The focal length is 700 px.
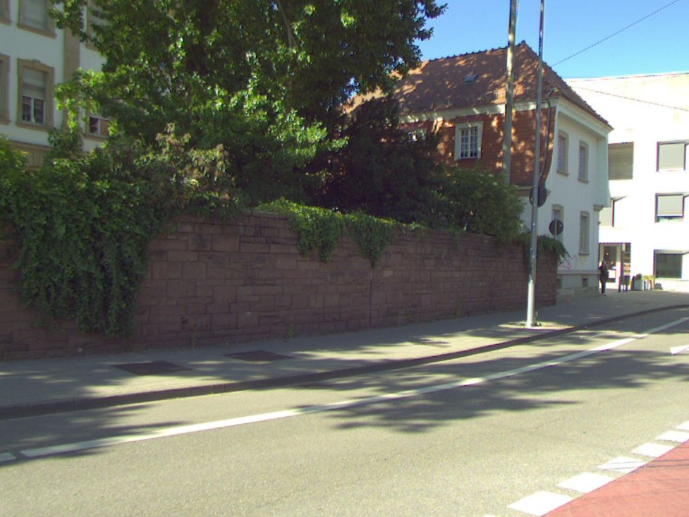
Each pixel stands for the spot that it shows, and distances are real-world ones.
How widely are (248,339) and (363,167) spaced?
7.79 meters

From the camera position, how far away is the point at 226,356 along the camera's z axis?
11016 millimetres

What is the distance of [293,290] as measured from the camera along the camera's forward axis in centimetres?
1391

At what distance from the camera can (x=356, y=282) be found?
15.5 meters

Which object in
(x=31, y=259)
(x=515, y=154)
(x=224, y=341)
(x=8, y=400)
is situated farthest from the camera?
(x=515, y=154)

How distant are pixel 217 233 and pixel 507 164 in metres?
15.9

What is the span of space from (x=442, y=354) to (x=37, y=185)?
7.32 m

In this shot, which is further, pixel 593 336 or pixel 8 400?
pixel 593 336

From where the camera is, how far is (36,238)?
9.96 m

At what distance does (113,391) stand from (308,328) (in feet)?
21.2

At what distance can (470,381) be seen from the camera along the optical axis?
9.99 m

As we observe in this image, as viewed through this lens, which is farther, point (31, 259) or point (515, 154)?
point (515, 154)

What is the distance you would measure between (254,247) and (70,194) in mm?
3702

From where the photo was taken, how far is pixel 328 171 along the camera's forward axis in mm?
17648

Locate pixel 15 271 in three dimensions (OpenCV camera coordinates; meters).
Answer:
(-4.77, 0.17, 9.99)

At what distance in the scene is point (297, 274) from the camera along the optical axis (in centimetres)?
1396

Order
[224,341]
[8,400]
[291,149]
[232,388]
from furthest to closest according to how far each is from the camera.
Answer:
[291,149] > [224,341] > [232,388] > [8,400]

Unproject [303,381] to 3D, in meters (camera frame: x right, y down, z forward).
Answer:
(-0.59, 1.71, 10.02)

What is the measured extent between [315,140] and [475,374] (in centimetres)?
929

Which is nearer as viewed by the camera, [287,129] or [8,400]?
[8,400]

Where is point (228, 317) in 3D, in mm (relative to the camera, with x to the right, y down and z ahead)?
(-2097, 1035, 12626)

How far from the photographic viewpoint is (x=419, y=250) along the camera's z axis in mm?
17862

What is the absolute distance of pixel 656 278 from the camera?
45639 mm
